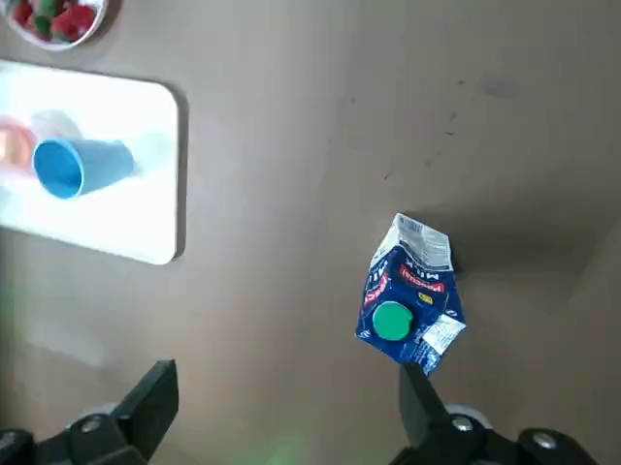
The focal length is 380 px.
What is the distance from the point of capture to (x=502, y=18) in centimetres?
39.6

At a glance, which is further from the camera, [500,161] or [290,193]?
[290,193]

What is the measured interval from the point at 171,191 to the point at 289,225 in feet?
0.600

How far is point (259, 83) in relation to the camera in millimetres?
478

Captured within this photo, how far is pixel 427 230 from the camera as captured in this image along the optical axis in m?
0.471

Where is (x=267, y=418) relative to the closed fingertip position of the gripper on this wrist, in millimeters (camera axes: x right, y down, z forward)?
(-67, 262, 483)

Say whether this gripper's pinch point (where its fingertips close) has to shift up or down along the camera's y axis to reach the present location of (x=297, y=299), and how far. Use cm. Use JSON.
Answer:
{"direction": "down", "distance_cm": 4.3}

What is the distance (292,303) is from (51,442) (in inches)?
18.44

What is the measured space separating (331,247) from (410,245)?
5.21 inches

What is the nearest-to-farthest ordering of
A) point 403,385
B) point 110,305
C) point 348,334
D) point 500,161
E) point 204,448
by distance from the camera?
point 403,385 → point 500,161 → point 348,334 → point 110,305 → point 204,448

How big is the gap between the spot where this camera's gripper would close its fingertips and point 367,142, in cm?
36.2

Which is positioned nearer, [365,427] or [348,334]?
[348,334]

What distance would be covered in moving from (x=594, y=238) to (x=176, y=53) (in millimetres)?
568

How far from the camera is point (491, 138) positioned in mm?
431

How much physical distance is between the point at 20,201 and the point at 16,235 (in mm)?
77

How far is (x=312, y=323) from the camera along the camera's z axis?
561 mm

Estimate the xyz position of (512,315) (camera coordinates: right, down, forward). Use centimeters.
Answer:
(26.1, 10.6, 48.5)

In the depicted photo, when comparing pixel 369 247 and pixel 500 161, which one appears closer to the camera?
pixel 500 161

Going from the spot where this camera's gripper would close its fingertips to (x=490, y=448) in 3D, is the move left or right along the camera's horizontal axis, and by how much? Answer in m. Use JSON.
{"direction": "right", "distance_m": 0.052}

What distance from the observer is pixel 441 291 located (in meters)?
0.339

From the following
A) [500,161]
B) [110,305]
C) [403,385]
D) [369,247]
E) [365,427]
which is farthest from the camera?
[110,305]

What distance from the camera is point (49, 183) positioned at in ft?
1.592

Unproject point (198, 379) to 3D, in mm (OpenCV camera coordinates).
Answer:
(-197, 253, 650)

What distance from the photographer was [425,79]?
0.430m

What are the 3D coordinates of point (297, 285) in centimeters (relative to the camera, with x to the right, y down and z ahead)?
(-2.1, 7.5, 54.9)

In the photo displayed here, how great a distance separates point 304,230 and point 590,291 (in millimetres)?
364

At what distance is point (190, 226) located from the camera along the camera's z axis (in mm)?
564
